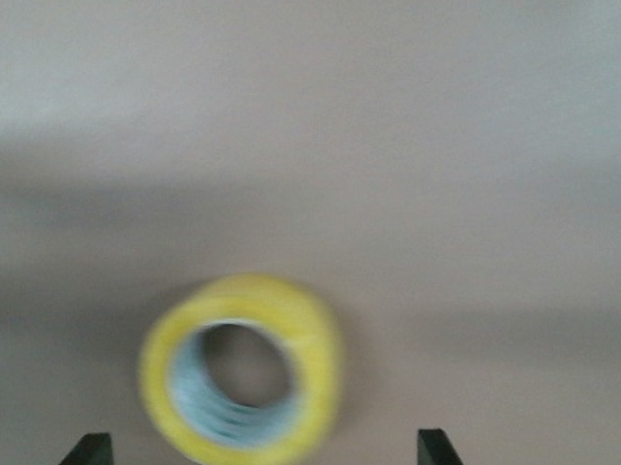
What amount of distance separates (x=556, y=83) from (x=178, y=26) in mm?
210

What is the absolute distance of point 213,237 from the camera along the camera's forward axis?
1.037 ft

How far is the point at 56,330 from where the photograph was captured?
341 mm

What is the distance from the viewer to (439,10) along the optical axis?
283mm

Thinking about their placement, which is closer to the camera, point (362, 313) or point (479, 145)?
point (479, 145)

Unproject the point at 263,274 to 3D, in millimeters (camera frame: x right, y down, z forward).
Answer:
(-28, 25, 315)

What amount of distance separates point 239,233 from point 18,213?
0.147 m

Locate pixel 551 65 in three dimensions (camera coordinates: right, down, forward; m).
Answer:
(0.127, -0.088, 0.280)

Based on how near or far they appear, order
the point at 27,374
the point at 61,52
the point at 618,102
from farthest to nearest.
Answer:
1. the point at 27,374
2. the point at 61,52
3. the point at 618,102

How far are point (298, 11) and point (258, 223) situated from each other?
120 millimetres

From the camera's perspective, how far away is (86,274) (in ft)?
1.090

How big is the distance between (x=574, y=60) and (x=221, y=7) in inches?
7.57

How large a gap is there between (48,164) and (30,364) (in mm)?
135

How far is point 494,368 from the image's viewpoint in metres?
0.307

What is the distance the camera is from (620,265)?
29.0 cm

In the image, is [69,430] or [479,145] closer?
[479,145]

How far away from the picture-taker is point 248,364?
0.314 metres

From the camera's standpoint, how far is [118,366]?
0.338 metres

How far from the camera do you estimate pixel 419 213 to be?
0.984 ft

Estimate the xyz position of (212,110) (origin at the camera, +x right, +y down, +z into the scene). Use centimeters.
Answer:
(-5.7, -7.1, 30.6)

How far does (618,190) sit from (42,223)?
0.341 m

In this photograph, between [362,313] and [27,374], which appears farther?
[27,374]

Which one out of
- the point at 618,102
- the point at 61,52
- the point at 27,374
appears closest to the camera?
the point at 618,102
